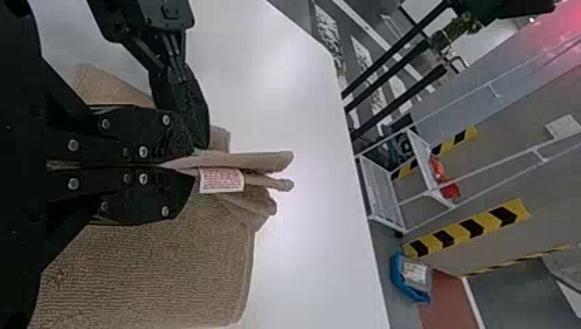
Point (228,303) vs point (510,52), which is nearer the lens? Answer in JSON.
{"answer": "point (228,303)"}

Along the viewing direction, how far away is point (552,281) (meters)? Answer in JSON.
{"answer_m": 4.858}

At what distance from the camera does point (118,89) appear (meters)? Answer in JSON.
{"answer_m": 0.305}

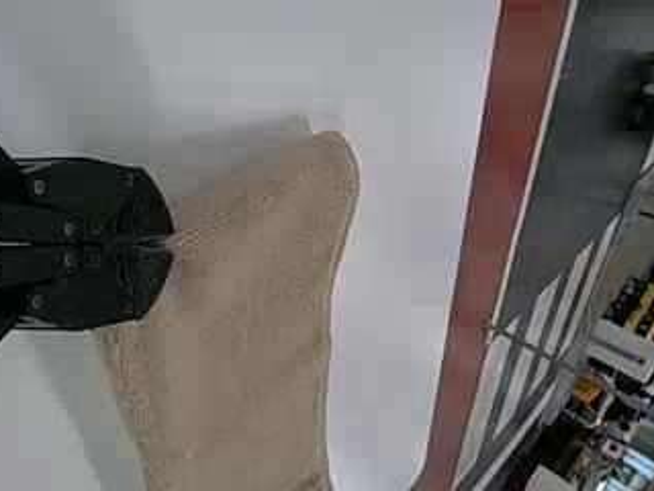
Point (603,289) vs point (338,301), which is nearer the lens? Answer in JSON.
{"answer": "point (338,301)"}

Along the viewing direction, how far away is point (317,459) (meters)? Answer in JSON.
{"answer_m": 0.460}

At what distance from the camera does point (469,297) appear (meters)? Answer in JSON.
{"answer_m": 3.025}

